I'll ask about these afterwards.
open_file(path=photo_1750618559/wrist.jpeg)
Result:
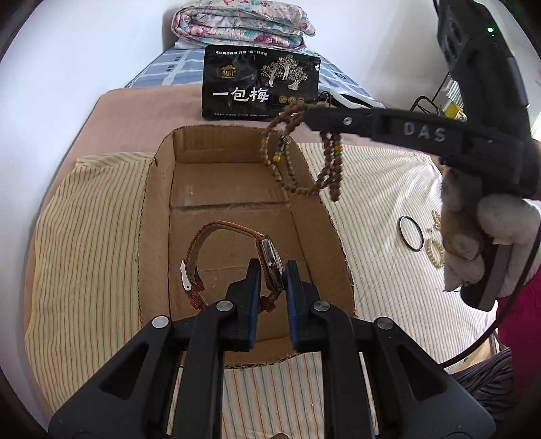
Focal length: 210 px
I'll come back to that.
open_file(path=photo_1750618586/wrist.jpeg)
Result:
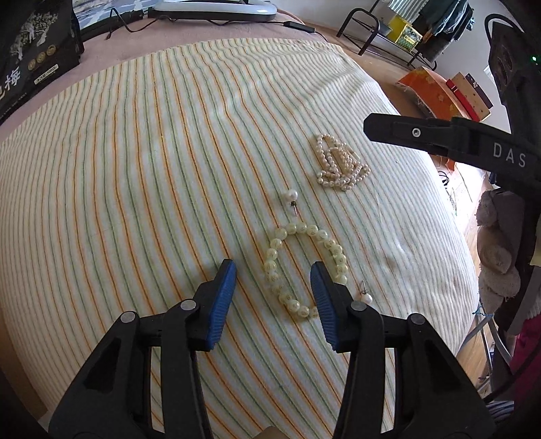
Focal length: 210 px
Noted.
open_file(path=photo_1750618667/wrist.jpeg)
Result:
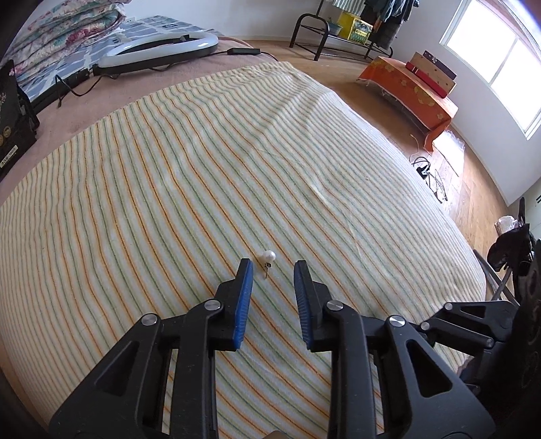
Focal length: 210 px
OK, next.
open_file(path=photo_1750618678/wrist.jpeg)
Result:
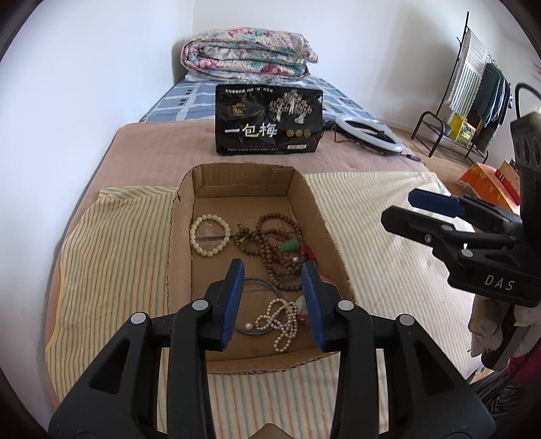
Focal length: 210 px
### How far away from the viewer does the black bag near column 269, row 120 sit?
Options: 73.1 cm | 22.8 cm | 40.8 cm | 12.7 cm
40.8 cm

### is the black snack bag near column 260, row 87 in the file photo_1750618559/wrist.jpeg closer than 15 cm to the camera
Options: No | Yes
No

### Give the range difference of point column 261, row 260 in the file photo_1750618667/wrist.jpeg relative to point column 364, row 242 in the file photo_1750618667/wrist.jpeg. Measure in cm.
-2.5 cm

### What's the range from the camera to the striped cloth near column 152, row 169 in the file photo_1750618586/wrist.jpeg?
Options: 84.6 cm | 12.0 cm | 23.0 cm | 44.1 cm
12.0 cm

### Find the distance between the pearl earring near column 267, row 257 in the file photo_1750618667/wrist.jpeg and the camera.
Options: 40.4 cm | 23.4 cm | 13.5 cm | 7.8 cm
13.5 cm

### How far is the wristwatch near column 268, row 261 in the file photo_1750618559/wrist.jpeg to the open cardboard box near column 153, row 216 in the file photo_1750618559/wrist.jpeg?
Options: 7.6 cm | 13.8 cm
13.8 cm

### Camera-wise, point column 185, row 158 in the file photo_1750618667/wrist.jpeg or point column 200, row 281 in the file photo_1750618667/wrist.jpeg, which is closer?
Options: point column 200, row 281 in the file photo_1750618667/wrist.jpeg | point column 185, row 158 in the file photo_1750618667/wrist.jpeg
point column 200, row 281 in the file photo_1750618667/wrist.jpeg

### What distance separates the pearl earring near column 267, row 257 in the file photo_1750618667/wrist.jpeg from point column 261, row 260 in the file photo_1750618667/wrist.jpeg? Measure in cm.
0.5 cm

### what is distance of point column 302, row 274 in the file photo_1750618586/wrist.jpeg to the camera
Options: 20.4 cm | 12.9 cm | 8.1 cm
12.9 cm

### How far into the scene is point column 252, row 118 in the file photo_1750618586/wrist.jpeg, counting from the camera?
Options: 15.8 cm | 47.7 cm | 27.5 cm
15.8 cm

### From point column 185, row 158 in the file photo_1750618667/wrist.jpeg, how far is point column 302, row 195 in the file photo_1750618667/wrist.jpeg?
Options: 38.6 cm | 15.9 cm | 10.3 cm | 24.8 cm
10.3 cm

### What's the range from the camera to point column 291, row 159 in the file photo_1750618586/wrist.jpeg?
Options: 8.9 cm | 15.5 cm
15.5 cm

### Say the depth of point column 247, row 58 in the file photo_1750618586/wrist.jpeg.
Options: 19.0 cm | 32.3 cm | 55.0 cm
19.0 cm

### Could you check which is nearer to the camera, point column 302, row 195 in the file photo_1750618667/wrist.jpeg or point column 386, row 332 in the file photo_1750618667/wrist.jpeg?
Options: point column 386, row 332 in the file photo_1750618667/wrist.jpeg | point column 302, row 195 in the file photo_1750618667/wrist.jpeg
point column 386, row 332 in the file photo_1750618667/wrist.jpeg

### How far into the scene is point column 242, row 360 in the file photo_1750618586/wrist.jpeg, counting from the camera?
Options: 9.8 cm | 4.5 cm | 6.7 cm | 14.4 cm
9.8 cm

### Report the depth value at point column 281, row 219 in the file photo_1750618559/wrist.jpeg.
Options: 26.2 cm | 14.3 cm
26.2 cm

